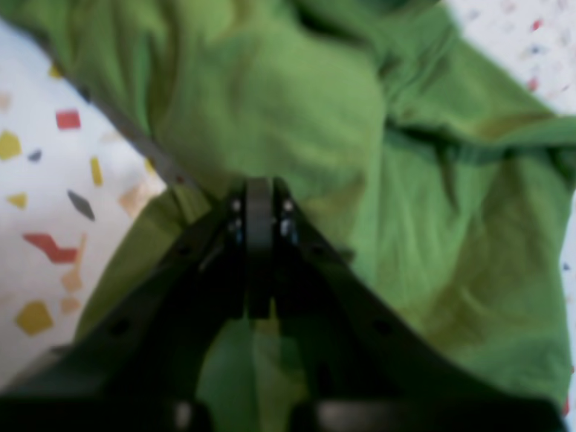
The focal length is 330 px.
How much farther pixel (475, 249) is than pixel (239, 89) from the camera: eight centimetres.
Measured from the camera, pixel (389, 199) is nineteen centimetres away.
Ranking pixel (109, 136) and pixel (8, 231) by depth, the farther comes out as pixel (109, 136).
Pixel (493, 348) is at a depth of nineteen centimetres.
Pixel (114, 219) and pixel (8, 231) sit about four centimetres from each other.
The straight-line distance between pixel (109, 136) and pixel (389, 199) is fifteen centimetres.
